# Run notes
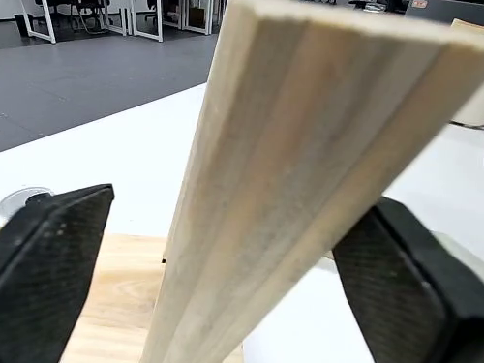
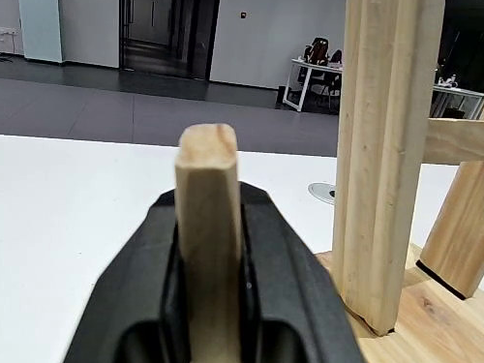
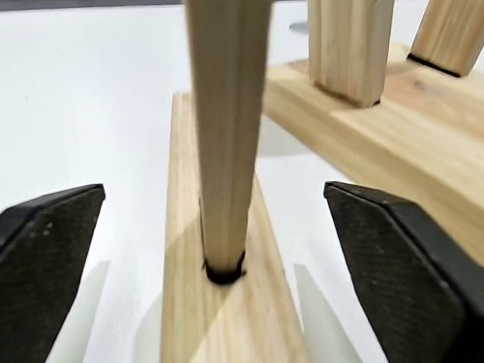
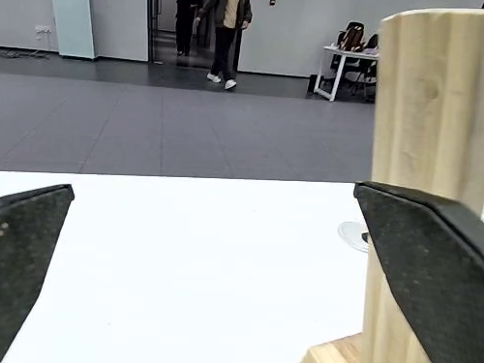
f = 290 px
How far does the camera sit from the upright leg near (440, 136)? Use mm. The camera is 107 mm from the upright leg near (440, 136).
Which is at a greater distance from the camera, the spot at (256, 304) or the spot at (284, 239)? The spot at (284, 239), I'd say.
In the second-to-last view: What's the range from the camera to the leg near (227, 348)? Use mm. 73 mm, roughly.
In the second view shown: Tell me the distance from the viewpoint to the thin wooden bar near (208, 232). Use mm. About 63 mm from the camera.
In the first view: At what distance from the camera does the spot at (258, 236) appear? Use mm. The spot at (258, 236) sits about 69 mm away.
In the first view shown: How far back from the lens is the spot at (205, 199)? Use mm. It's about 65 mm away.
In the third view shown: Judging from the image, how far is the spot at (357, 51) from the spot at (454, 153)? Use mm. Looks like 64 mm.
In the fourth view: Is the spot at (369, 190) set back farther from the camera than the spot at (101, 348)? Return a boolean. False
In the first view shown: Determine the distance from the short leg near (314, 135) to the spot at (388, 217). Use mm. Estimated: 29 mm.
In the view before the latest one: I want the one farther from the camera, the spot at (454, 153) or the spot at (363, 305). Probably the spot at (454, 153).
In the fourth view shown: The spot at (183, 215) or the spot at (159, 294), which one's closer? the spot at (159, 294)
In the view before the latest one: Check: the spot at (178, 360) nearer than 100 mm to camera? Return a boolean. True
